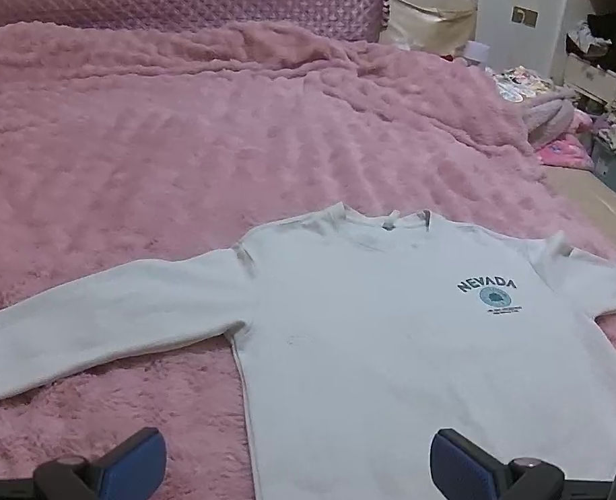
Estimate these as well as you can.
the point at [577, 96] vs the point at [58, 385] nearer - The point at [58, 385].
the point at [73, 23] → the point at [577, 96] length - 2.51 metres.
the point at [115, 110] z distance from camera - 1.17 metres.
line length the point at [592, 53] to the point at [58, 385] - 2.87 metres.
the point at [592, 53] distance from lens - 2.33 metres.
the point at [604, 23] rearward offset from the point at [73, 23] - 0.49 metres.
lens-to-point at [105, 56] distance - 1.57 metres.
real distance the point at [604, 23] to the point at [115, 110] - 2.56 metres.
